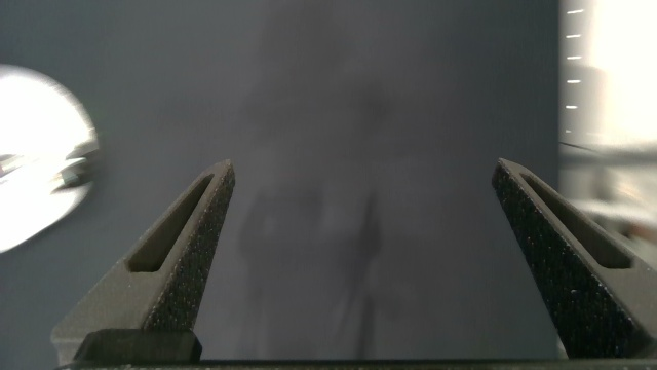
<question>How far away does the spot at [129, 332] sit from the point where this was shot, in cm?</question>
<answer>6.1</answer>
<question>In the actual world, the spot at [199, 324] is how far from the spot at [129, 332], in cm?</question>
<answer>27.1</answer>
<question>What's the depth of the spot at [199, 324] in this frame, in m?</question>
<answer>0.300</answer>
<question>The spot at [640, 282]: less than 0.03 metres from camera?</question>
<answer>No.</answer>
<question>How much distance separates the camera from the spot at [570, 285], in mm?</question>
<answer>82</answer>
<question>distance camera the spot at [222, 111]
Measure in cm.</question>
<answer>30.4</answer>
